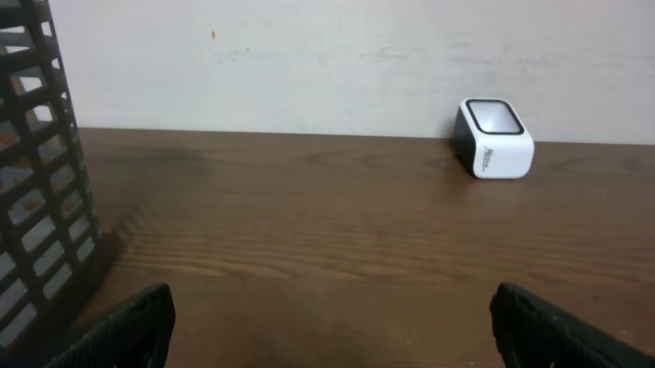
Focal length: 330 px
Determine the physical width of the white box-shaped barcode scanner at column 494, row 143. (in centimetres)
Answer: about 11.6 centimetres
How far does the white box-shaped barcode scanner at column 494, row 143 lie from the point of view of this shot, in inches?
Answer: about 18.2 inches
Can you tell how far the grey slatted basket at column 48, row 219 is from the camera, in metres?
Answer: about 0.235 metres
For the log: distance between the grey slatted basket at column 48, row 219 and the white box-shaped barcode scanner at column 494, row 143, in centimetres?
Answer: about 49.4 centimetres
